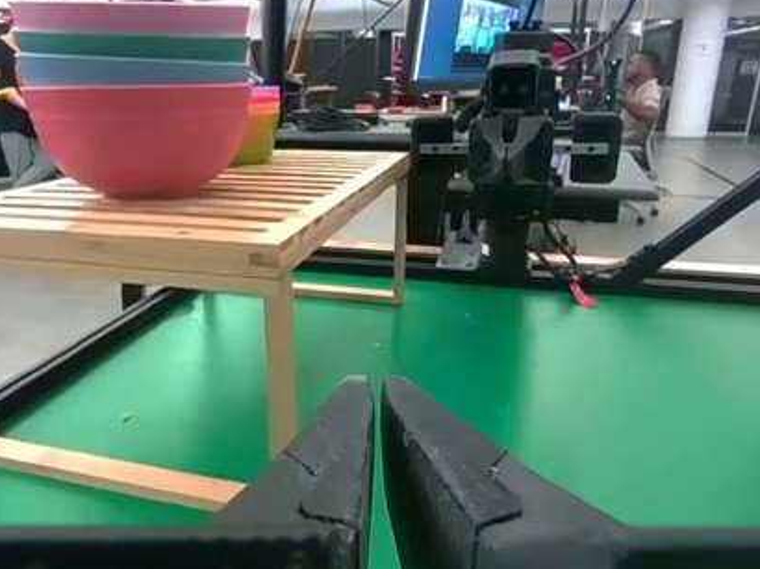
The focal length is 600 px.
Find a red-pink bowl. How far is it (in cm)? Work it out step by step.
Pixel: (141, 141)
Edge pixels: (42, 143), (240, 140)
Span in the image = sqrt((240 - 42)**2 + (143 - 140)**2) = 198 px
Physical span ~ 12.2 cm
Distance from the camera = focal length * physical span / span in the image = 600 * 12.2 / 198 = 37.0 cm
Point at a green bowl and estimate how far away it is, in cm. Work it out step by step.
Pixel: (202, 49)
Edge pixels: (17, 43), (245, 50)
Span in the image = sqrt((245 - 17)**2 + (50 - 43)**2) = 228 px
Physical span ~ 13.0 cm
Distance from the camera = focal length * physical span / span in the image = 600 * 13.0 / 228 = 34.2 cm
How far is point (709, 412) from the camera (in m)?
0.459
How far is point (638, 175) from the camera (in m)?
1.153
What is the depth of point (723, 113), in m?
4.315
